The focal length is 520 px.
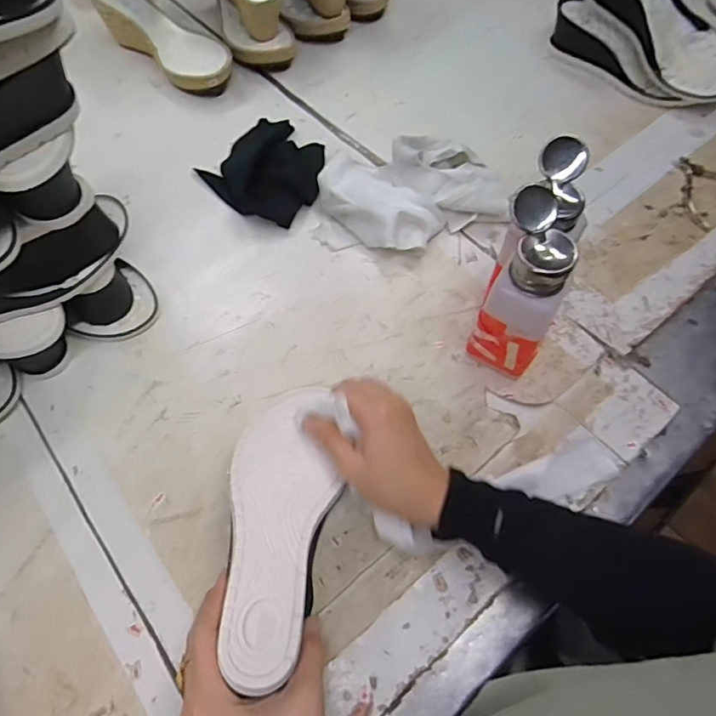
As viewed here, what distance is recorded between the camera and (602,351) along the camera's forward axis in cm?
47.9

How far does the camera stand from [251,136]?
60.1 cm

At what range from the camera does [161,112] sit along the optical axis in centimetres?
63.0

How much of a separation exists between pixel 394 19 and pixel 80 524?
0.722 m

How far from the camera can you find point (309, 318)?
0.494 m

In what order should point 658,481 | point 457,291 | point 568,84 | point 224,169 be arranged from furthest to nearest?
point 568,84
point 224,169
point 457,291
point 658,481

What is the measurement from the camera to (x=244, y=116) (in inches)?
24.50

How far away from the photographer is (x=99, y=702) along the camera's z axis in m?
0.351

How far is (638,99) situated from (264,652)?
70.8 centimetres

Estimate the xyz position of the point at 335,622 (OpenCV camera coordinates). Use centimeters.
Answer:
(-1.7, 19.0, 37.5)

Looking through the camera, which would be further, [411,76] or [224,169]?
[411,76]

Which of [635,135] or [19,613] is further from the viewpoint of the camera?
[635,135]

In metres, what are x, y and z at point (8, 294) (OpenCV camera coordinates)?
(-0.279, -0.051, 0.400)

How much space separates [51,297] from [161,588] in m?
0.251

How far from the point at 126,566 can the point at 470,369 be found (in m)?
0.325

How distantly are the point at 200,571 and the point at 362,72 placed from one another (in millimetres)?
612

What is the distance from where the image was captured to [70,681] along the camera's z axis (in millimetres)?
355

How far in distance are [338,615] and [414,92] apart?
61.3 cm

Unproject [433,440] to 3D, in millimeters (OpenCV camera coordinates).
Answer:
(63, 69, 440)

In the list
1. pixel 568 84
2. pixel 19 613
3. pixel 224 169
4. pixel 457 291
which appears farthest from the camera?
pixel 568 84

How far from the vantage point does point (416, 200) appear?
1.735 feet

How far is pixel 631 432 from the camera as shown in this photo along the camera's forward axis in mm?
447

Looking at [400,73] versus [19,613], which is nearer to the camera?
[19,613]
